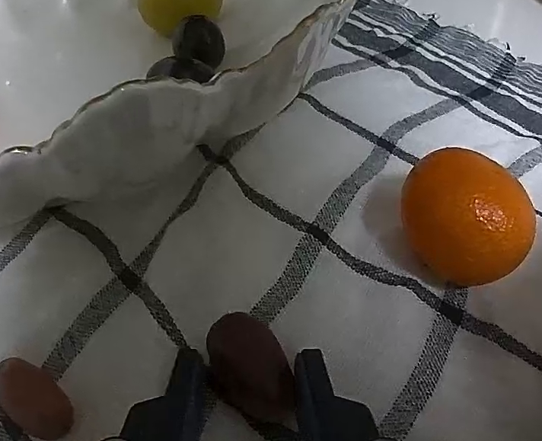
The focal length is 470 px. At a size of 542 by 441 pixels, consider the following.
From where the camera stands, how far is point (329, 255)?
0.152m

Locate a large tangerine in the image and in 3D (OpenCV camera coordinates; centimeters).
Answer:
[469, 215], at (5.6, -0.2, 12.5)

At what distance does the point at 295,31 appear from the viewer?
119 millimetres

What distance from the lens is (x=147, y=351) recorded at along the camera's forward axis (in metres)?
0.129

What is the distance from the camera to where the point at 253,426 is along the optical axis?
11.5cm

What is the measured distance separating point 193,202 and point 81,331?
6.1 centimetres

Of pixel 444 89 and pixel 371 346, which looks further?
pixel 444 89

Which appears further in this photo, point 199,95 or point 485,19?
point 485,19

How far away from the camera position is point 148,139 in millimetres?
117

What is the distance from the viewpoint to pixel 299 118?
0.200 metres

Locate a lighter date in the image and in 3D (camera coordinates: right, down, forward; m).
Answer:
[35,398], at (-0.064, 0.048, 0.109)

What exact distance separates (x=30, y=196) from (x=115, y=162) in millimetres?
27

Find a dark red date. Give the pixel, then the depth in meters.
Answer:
(250, 364), 0.115 meters

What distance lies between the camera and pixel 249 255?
0.501 ft

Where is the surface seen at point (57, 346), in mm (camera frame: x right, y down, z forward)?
(-65, 38, 129)

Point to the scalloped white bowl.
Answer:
(71, 183)

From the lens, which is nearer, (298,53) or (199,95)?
(199,95)

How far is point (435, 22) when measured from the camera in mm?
277

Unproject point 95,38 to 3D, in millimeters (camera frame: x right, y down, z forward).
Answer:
(-100, -107, 244)

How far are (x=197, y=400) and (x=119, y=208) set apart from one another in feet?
0.292

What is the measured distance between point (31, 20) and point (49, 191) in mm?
207
